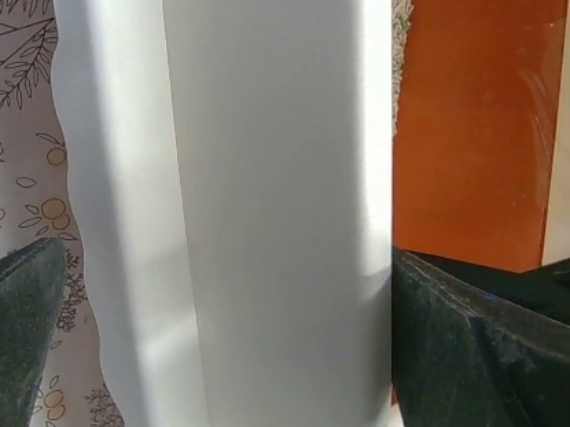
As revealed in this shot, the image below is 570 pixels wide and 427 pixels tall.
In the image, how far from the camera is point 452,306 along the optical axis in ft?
0.335

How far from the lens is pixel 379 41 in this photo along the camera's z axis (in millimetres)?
105

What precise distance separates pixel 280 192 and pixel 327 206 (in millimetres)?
11

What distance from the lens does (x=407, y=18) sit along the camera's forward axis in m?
0.351

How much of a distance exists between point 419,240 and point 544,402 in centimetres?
35.5

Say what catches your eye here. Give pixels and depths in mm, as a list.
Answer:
- orange floor (473, 59): 339 mm

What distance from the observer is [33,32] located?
21.2 centimetres

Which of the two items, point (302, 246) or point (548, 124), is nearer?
point (302, 246)

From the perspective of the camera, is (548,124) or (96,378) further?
(548,124)

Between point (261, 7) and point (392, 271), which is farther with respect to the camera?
point (392, 271)

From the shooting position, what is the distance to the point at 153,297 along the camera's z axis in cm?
12.5

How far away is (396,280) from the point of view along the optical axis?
13.1 cm

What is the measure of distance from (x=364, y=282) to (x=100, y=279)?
2.36 inches

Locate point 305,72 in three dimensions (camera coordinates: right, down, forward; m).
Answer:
(0.004, -0.028, 0.107)

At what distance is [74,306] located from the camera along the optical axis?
25.3 centimetres

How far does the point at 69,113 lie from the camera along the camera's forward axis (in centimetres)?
11.1

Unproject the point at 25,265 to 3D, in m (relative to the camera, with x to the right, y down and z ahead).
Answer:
(-0.058, 0.012, 0.116)

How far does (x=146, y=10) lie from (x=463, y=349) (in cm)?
9.0
